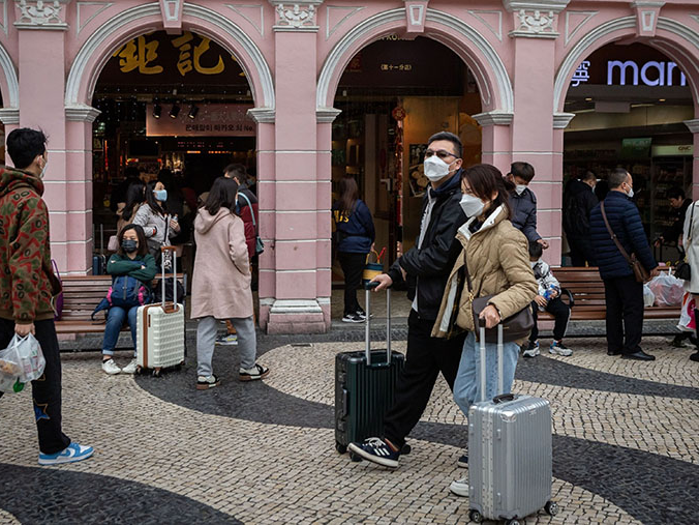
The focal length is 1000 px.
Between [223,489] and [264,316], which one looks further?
[264,316]

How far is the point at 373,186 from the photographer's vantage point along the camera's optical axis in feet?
51.9

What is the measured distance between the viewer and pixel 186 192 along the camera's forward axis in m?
15.1

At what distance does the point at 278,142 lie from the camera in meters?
11.0

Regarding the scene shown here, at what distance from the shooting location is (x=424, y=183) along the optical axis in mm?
14386

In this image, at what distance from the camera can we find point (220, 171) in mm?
16134

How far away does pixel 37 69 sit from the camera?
422 inches

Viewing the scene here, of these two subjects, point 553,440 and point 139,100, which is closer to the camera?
point 553,440

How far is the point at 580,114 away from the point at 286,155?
777 cm

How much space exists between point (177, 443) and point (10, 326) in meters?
1.35

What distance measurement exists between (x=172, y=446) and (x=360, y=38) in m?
6.24

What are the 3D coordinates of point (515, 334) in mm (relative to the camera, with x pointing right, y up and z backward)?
(855, -373, -5141)

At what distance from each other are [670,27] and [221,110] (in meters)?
6.66

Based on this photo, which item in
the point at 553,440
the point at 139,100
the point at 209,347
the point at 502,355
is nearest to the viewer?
the point at 502,355

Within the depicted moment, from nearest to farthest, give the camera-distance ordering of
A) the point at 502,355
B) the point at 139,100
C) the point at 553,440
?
the point at 502,355
the point at 553,440
the point at 139,100

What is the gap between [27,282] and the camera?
18.2 ft

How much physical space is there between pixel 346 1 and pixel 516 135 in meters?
2.46

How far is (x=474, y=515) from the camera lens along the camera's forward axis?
195 inches

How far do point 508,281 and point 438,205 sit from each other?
685mm

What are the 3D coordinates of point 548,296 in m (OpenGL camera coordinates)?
(1.89, -0.32, -9.48)

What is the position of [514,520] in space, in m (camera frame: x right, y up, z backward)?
(0.79, -1.24, -4.81)

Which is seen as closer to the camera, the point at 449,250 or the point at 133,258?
the point at 449,250

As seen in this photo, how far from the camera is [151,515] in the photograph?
16.7 feet
